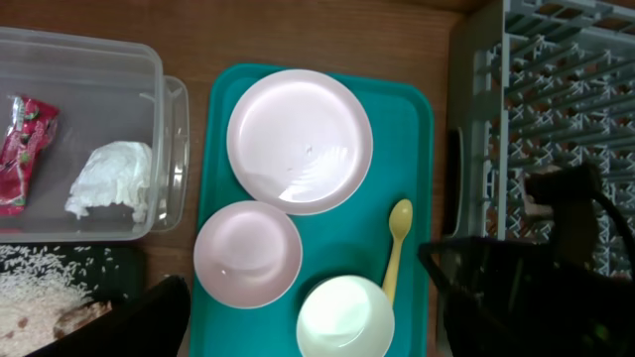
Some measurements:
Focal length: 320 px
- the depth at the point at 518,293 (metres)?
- 0.23 m
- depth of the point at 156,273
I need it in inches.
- 15 in
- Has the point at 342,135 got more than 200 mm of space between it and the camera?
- yes
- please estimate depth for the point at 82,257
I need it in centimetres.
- 37 cm
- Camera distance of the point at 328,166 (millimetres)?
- 434 mm
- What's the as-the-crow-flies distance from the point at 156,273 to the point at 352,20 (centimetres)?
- 43 cm
